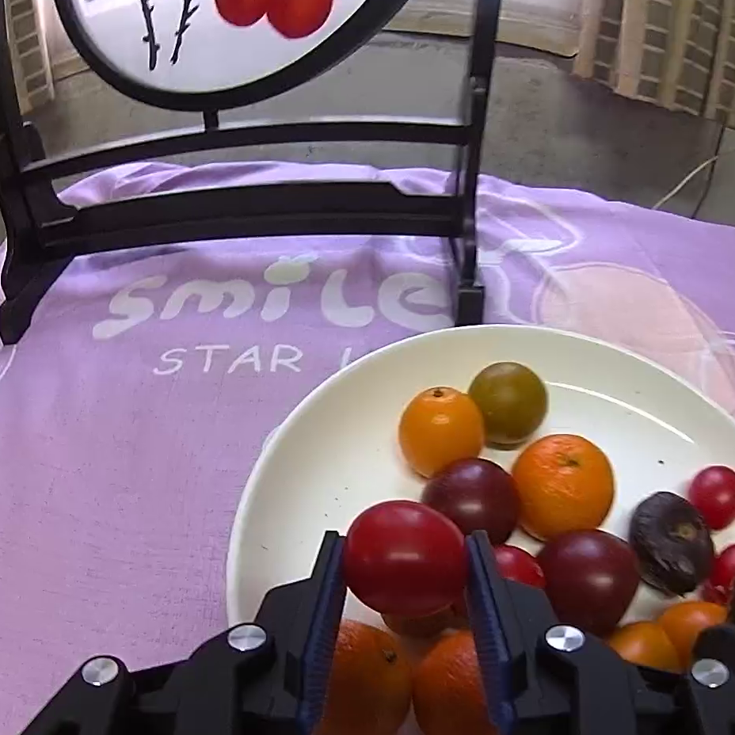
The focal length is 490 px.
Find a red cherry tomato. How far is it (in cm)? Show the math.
Location: (403, 554)
Edges: (344, 558), (465, 558)
Size in the image = 465 - 344 = 121 px
Physical size: about 2.9 cm
Depth = focal length * physical size / size in the image = 490 * 2.9 / 121 = 11.7 cm
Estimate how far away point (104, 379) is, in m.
0.24
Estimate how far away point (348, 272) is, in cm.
32.1
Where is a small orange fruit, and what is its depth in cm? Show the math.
Location: (443, 425)
Edges: (401, 446), (479, 409)
Size in the image = sqrt((479 - 401)^2 + (446 - 409)^2) = 86 px
Physical size: about 3.6 cm
Depth = focal length * physical size / size in the image = 490 * 3.6 / 86 = 20.5 cm
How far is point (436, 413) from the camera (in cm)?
19.7
